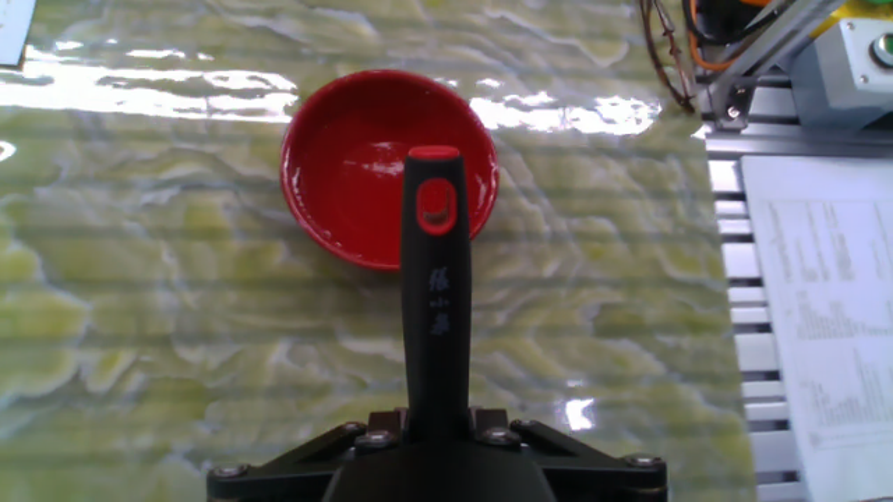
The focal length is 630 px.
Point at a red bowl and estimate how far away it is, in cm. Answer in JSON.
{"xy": [383, 112], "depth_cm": 51.1}
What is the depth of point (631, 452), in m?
0.492
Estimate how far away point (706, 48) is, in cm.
60.6
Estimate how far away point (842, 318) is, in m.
0.556
